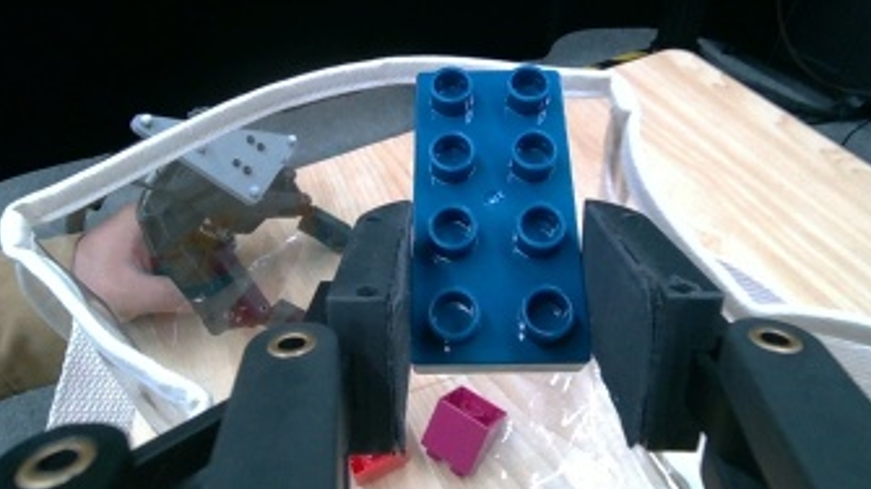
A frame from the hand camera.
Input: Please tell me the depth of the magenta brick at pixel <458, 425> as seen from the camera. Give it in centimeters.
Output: about 29.5 centimeters
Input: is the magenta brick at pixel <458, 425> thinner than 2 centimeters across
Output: no
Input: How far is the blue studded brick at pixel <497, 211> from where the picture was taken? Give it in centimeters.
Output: about 12.5 centimeters
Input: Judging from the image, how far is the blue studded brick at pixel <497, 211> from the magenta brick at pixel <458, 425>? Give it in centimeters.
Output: about 20.5 centimeters
